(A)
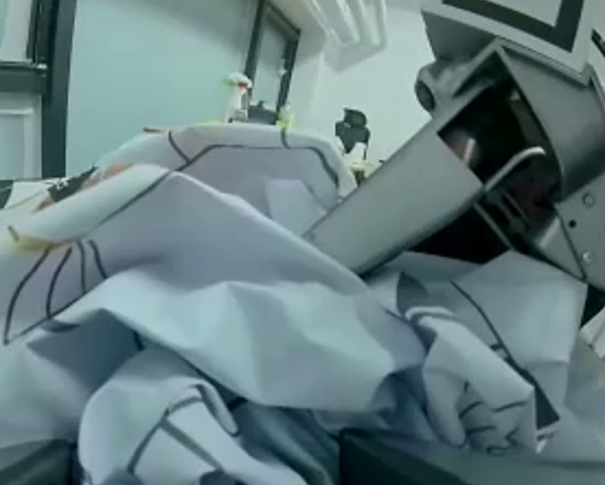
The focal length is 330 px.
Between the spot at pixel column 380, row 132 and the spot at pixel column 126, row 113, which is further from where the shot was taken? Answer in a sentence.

I think the spot at pixel column 380, row 132.

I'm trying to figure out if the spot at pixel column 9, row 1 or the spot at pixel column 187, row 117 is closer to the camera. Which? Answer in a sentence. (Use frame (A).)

It's the spot at pixel column 9, row 1.

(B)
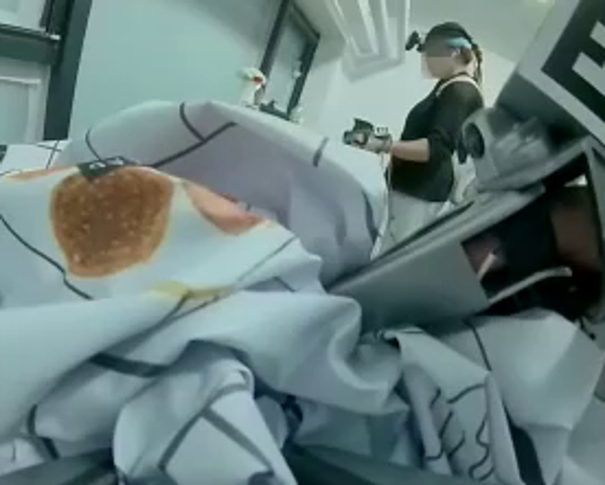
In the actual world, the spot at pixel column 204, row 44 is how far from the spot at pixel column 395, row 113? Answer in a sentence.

I get 8.9 ft.

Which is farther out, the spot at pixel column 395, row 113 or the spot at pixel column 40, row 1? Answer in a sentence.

The spot at pixel column 395, row 113 is further away.

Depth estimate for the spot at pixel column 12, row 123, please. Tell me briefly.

Approximately 2.7 ft.

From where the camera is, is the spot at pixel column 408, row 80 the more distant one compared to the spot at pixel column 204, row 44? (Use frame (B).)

yep

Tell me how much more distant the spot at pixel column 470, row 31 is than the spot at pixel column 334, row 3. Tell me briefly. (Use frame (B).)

About 3.8 ft further away.

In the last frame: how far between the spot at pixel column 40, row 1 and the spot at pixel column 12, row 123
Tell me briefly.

1.4 ft or so.

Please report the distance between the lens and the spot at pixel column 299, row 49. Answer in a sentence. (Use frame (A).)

I'd say 10.1 ft.

